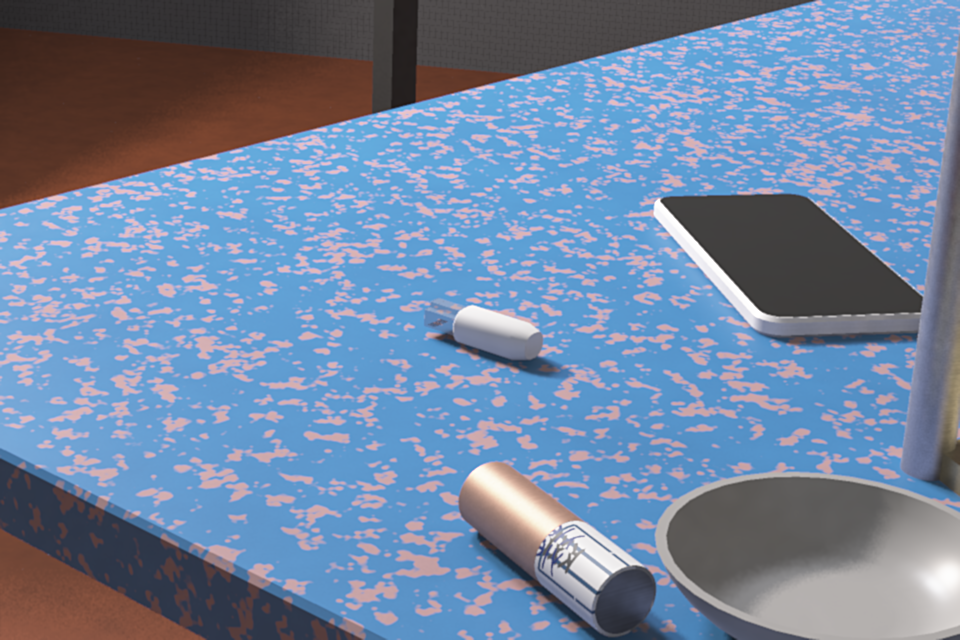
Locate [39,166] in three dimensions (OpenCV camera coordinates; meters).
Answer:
(-0.793, -0.276, 3.286)

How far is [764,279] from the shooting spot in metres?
0.73

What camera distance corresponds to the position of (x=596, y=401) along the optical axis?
0.63 metres

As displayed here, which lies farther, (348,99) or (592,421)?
(348,99)

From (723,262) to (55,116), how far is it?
119.25 inches

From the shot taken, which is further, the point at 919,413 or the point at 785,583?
the point at 919,413

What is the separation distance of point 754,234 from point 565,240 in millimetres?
81

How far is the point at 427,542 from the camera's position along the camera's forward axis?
53.1 centimetres

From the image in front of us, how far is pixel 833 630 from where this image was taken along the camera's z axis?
0.48 m

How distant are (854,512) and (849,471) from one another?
2.34 inches

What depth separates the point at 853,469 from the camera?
1.927ft

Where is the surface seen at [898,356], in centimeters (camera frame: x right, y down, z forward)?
(15.6, 1.4, 67.9)

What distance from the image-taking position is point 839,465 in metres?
0.59

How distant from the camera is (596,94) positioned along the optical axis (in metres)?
1.03

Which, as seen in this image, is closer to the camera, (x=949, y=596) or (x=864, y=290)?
(x=949, y=596)

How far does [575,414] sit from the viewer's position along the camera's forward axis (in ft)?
2.03

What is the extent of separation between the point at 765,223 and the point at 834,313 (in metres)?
0.11

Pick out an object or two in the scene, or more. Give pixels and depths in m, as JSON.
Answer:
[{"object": "battery", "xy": [558, 549], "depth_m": 0.493}]
